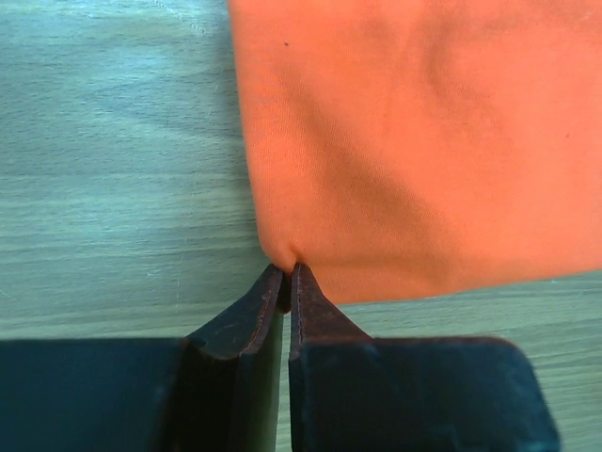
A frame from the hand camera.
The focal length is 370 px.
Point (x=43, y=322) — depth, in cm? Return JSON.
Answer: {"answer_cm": 14.3}
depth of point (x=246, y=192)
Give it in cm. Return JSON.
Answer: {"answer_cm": 13.6}
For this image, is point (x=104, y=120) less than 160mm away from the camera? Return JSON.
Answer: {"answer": true}
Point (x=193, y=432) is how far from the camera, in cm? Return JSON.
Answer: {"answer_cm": 3.7}
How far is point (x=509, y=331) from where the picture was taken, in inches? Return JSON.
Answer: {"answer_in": 7.4}
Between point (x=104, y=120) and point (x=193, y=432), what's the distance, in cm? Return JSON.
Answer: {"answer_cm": 11.3}
